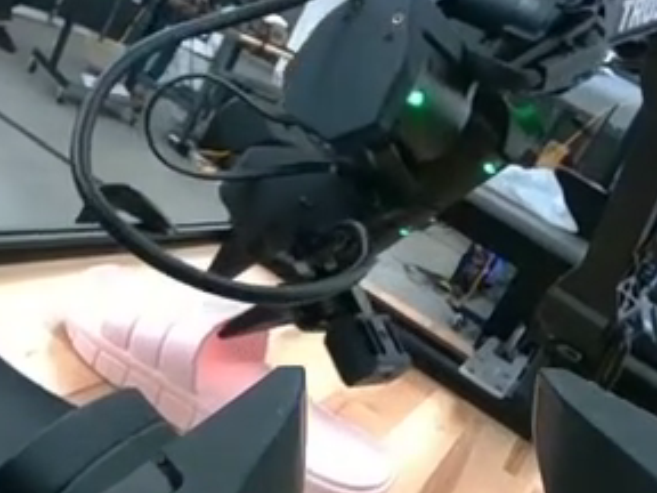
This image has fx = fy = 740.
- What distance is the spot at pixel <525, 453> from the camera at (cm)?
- It's about 69.1 centimetres away.
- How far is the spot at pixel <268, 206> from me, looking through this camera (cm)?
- About 37.2 centimetres.
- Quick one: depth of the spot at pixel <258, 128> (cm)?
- The camera is 41.1 centimetres from the spot at pixel <258, 128>.
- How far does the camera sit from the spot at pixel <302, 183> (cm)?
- Its depth is about 37.2 centimetres.
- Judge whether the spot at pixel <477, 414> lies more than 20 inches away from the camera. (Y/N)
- Y
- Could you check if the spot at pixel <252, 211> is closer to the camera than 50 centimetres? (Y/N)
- Y
